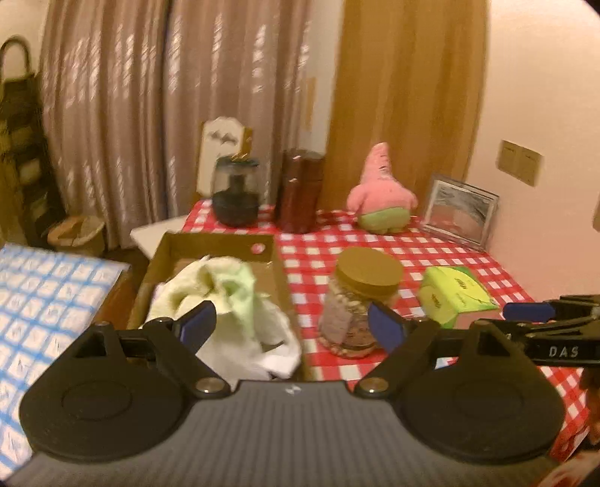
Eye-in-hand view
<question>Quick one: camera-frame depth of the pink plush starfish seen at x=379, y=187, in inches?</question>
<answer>about 26.6 inches</answer>
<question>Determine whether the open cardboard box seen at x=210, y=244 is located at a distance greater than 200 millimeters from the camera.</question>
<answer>yes</answer>
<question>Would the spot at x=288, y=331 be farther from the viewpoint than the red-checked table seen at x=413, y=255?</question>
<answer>no</answer>
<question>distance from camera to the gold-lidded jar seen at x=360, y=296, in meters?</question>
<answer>about 0.323 meters</answer>
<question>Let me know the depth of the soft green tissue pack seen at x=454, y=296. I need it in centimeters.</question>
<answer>about 37.2 centimeters</answer>
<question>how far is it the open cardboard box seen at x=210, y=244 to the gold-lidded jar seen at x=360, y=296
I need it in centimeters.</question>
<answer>about 31.0 centimeters</answer>
